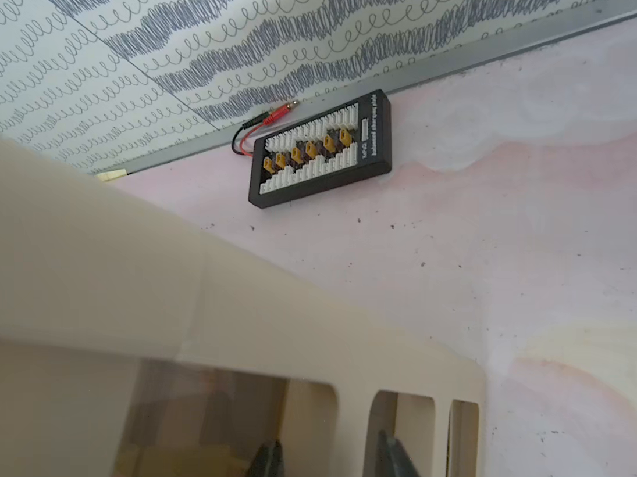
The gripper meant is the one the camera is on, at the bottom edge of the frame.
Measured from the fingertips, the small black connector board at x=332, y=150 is 27.5 centimetres away.
